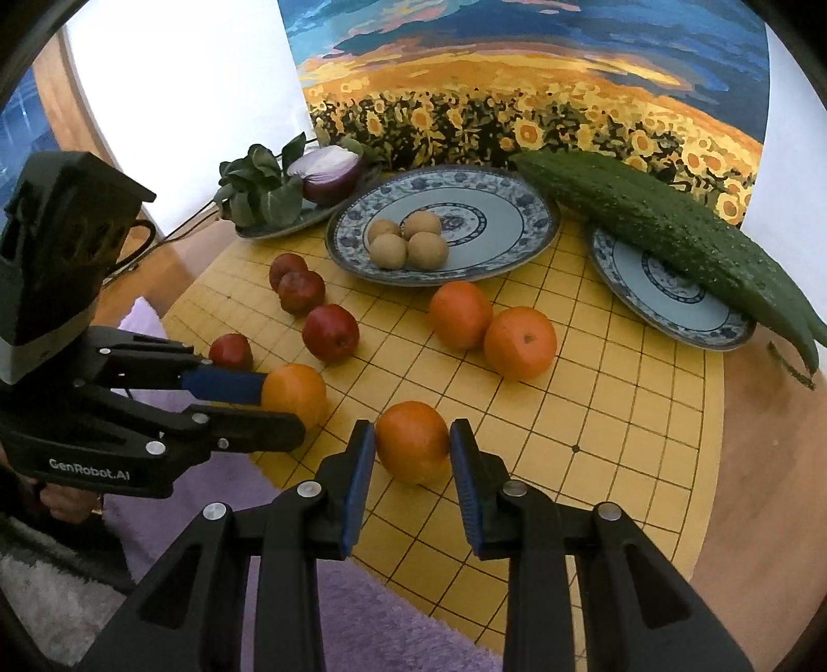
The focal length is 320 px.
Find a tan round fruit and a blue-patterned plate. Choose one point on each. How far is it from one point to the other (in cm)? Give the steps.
Tan round fruit: pixel (426, 248), depth ≈ 18.2 cm
Blue-patterned plate: pixel (498, 223), depth ≈ 22.0 cm
Difference in the image plane ≈ 6.5 cm
Depth difference = 22.0 - 18.2 = 3.8 cm
Straight-line distance = sqrt(difference in the image plane^2 + depth difference^2) = sqrt(6.5^2 + 3.8^2) = 7.5 cm
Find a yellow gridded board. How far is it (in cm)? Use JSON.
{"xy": [639, 400], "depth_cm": 13.1}
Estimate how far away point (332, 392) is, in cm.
16.9
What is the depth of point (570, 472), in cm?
12.0
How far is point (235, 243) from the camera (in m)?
0.312
